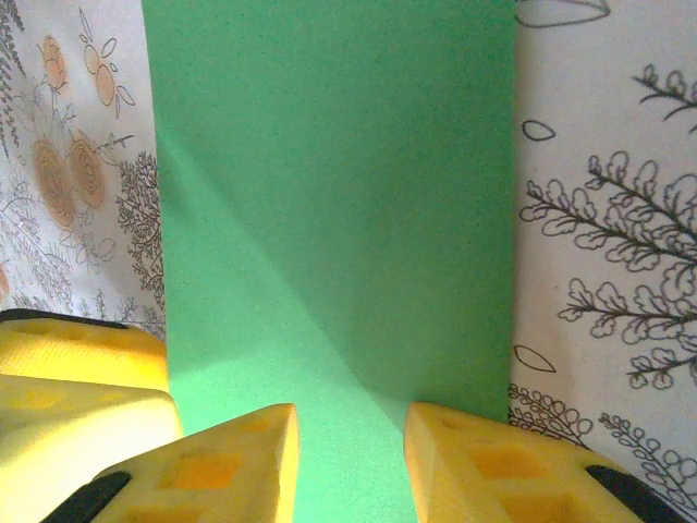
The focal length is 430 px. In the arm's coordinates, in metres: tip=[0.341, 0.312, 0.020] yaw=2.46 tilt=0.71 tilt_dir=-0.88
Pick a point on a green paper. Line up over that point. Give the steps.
Green paper: at (334, 151)
Going straight down, the gripper lands at: (370, 411)
Offset right in the picture: about -0.009 m
Offset up in the picture: about 0.057 m
Picture right, in the arm's axes = (cos(yaw), sin(yaw)) = (cos(2.46), sin(2.46)) = (-0.777, 0.630)
Picture up, in the arm's axes = (-sin(yaw), cos(yaw)) = (-0.630, -0.777)
Move = offset right * picture right + offset up * picture up = -0.009 * (-0.777, 0.630) + 0.057 * (-0.630, -0.777) = (-0.029, -0.050) m
New position = tip + move = (0.341, 0.312) + (-0.029, -0.050) = (0.312, 0.262) m
Length of the move = sqrt((-0.029)^2 + (-0.050)^2) = 0.058 m
Lined up before moving (within 0.02 m)? 0.058 >= 0.02, so no
